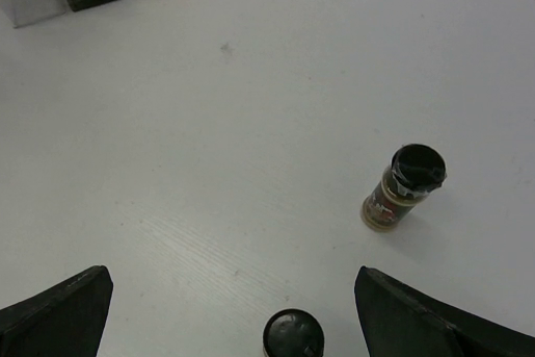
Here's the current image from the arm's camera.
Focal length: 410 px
* **the black-capped spice jar at [417, 171] left/right of gripper:** Right
* **jaw tips to the black-capped spice jar at [417, 171] forward along the gripper's axis:** 147 mm
